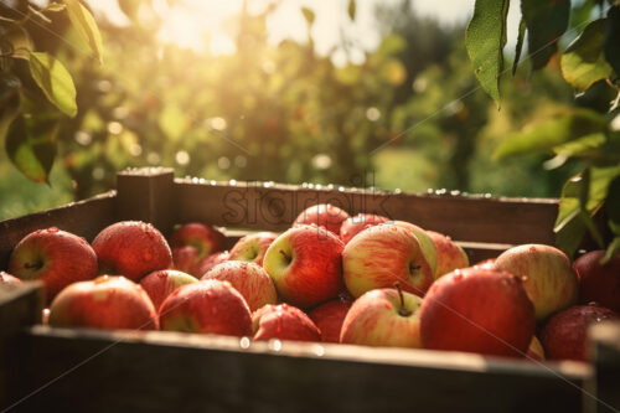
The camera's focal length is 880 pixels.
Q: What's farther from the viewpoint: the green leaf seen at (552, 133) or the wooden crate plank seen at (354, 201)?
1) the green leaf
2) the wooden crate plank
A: 2)
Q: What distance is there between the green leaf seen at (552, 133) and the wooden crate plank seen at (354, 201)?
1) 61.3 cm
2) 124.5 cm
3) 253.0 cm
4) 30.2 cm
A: 1)
